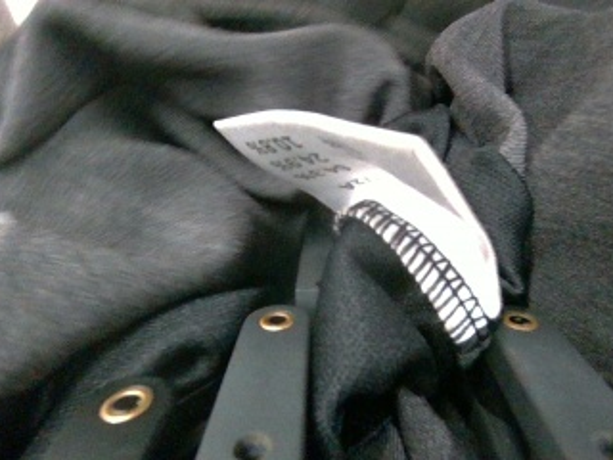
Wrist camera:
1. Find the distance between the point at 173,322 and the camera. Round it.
Looking through the camera, the point at 173,322 is about 9 centimetres away.
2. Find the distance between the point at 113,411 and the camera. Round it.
Looking through the camera, the point at 113,411 is about 6 centimetres away.
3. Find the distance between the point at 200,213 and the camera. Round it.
Looking through the camera, the point at 200,213 is about 10 centimetres away.
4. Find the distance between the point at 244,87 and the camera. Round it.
Looking through the camera, the point at 244,87 is about 10 centimetres away.
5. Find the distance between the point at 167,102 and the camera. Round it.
Looking through the camera, the point at 167,102 is about 11 centimetres away.
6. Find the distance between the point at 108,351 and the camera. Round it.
Looking through the camera, the point at 108,351 is about 9 centimetres away.
